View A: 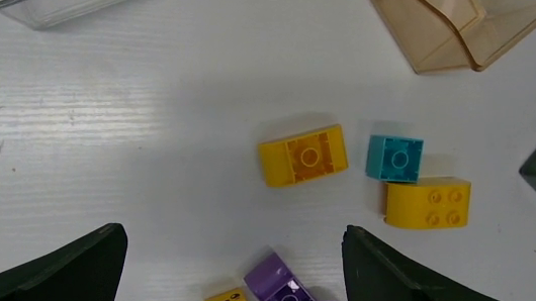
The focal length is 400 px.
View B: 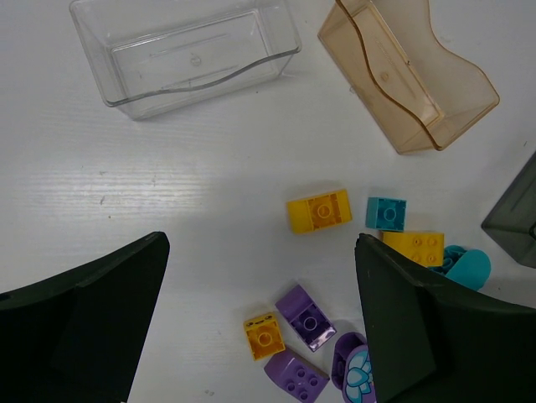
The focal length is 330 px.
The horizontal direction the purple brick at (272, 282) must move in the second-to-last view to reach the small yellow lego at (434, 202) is right.
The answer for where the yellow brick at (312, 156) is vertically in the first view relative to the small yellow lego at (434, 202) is up.
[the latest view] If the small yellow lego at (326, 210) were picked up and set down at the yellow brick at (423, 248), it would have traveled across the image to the right.
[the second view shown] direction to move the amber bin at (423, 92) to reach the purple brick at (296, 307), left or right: left
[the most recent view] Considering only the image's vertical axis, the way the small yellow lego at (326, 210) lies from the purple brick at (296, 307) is up.
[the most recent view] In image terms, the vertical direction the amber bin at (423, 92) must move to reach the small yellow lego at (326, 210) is down.
